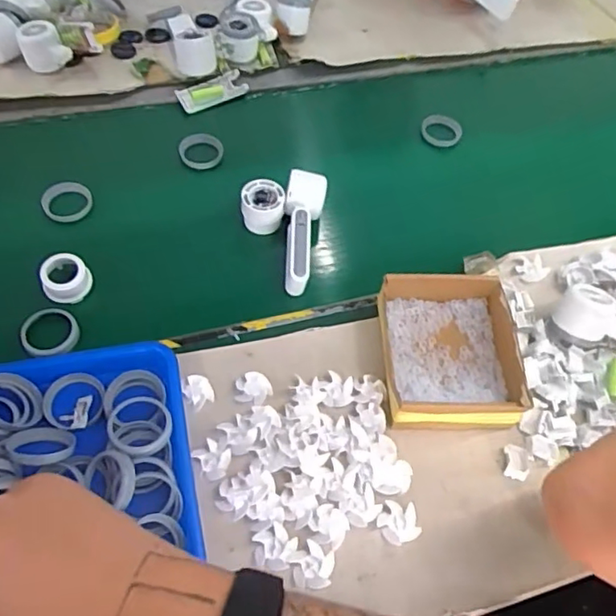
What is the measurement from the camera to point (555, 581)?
541mm

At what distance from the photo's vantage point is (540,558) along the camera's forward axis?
1.807 ft

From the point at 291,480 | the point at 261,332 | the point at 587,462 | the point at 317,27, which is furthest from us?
the point at 317,27

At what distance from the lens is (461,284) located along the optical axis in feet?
2.198

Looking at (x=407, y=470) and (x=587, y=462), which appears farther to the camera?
(x=407, y=470)

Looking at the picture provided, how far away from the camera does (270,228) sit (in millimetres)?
755

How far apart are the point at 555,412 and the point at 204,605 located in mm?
476

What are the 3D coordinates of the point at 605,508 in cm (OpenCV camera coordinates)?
(19.8, 13.4, 38.6)

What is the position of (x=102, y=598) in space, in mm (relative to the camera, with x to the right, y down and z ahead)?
(-90, 127, 253)

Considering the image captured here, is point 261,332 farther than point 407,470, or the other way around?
point 261,332

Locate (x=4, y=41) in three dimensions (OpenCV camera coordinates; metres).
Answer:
(-0.483, -0.424, 0.922)

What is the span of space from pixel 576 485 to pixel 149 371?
418 mm

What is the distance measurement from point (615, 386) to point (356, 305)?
0.995 ft

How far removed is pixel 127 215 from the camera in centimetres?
77.7

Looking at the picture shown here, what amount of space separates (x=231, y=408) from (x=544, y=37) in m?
0.923

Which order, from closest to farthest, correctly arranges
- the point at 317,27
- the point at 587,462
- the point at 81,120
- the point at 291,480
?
1. the point at 587,462
2. the point at 291,480
3. the point at 81,120
4. the point at 317,27

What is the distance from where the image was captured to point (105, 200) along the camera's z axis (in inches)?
31.03

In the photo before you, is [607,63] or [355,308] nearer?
[355,308]

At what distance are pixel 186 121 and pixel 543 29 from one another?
2.292 feet

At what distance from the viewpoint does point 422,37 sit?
1028mm

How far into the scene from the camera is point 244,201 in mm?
749

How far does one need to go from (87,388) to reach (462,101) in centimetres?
74.9

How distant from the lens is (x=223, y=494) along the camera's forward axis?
0.556 metres
